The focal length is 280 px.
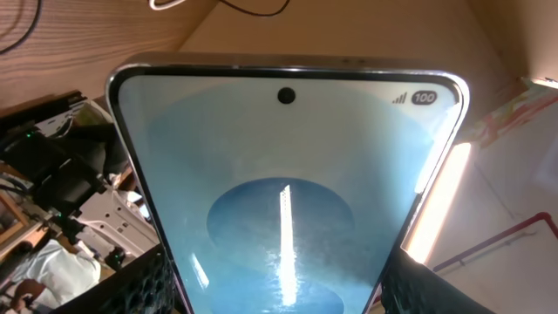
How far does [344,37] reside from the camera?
773 millimetres

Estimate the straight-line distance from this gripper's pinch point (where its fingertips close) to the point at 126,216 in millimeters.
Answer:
430

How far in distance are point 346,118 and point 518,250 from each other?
2.41 metres

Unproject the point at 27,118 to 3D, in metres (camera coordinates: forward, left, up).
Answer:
(0.427, 0.385, 0.060)

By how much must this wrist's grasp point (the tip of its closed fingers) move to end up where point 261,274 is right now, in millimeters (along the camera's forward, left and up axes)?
(-5, 5, -3)

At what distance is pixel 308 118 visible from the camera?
0.06m

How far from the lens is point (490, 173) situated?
83.04 inches

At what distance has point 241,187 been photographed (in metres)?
0.07

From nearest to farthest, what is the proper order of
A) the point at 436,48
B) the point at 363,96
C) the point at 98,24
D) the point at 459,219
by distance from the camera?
the point at 363,96
the point at 98,24
the point at 436,48
the point at 459,219

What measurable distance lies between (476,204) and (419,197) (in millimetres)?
2487

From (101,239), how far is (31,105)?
0.23m

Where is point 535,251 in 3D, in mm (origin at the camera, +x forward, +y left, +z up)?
(1753, -1604, -588)

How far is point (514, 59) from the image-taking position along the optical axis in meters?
0.75

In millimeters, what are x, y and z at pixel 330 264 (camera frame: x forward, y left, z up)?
(87, -16, -33)

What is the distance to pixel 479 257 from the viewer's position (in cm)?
193.7

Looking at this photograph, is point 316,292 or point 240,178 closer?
point 240,178

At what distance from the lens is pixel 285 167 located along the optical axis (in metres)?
0.07

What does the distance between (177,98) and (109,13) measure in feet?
1.48

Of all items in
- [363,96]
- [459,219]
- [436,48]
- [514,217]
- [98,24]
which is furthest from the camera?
[459,219]

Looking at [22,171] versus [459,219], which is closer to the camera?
[22,171]

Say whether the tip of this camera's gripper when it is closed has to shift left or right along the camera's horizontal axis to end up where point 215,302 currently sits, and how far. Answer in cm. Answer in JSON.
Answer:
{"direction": "left", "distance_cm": 2.1}

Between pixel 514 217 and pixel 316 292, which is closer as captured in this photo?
pixel 316 292

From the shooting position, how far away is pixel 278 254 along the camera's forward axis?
0.09 meters

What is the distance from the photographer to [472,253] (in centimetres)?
196.3

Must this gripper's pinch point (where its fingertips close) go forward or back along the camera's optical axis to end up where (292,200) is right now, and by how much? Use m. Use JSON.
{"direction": "back", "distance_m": 0.022}

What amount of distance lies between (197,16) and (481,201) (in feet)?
7.44

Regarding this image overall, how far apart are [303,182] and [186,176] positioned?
0.094ft
